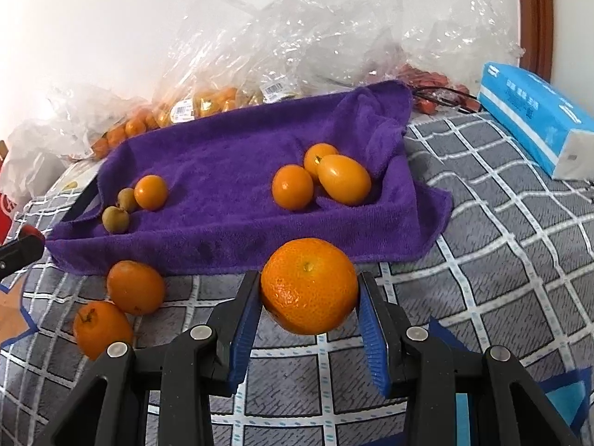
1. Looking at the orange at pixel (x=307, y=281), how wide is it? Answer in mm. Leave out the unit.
38
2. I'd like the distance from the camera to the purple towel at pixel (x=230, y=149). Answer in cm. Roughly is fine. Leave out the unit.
32
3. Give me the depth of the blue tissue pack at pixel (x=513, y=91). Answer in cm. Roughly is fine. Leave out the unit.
22
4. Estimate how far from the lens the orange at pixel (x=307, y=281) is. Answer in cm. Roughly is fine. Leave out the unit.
10
